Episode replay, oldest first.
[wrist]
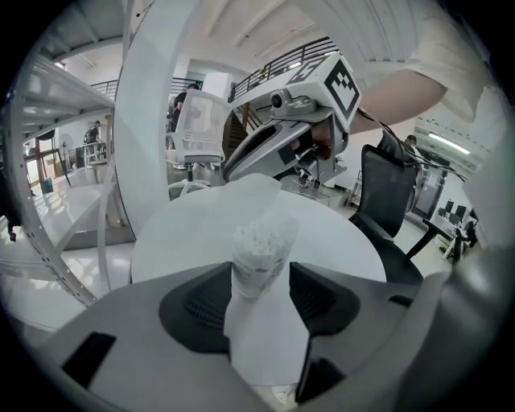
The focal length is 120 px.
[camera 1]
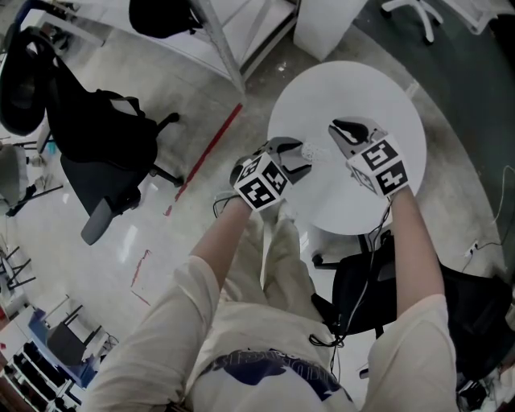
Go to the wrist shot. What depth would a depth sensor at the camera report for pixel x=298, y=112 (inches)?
4.6 in.
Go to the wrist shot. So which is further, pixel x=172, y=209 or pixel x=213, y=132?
Looks like pixel x=213, y=132.
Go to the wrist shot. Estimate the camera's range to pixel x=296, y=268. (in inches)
3.2 in, roughly.
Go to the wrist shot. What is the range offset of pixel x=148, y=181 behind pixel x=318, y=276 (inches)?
By about 14.6 in.
